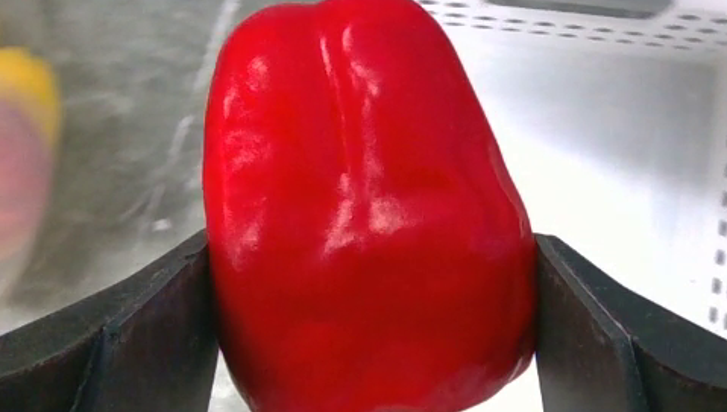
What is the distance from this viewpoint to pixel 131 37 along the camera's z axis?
1.232 feet

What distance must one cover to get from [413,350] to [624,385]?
50 millimetres

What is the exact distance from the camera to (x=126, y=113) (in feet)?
1.240

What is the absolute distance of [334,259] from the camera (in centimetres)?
12.0

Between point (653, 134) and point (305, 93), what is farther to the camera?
point (653, 134)

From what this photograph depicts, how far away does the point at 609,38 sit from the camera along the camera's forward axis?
32.5cm

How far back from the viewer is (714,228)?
0.333 metres

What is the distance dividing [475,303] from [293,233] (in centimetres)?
3.6

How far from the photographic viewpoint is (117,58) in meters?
0.377

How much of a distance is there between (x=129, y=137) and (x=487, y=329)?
0.993ft

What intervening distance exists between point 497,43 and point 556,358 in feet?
0.874

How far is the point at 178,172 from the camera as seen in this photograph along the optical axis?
37.7 centimetres

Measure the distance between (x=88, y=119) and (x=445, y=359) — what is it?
1.037ft

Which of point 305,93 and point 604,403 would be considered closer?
point 604,403

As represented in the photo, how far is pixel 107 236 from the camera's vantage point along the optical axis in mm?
383

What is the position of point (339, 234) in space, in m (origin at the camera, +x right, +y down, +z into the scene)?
(-0.004, 0.005, 0.120)

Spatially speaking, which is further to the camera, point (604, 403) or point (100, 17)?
point (100, 17)

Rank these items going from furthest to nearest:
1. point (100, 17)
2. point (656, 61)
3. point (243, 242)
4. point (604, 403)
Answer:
point (100, 17) → point (656, 61) → point (243, 242) → point (604, 403)

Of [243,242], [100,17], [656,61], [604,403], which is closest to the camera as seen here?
[604,403]

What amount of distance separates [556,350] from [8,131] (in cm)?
26.6

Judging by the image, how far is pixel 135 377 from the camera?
96mm

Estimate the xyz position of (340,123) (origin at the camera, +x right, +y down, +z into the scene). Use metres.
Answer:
(-0.004, -0.015, 0.124)

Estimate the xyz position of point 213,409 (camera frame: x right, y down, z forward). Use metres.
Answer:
(-0.083, 0.113, 0.383)
